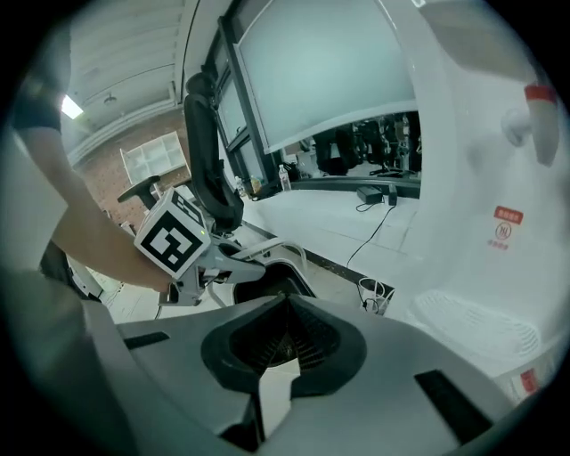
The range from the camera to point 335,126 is 25.6 in.
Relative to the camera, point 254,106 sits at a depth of 38.4 in.
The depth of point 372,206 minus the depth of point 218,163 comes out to -6.2 in.
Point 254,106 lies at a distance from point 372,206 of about 52.3 in.
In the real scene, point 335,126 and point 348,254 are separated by 28.3 in, point to point.
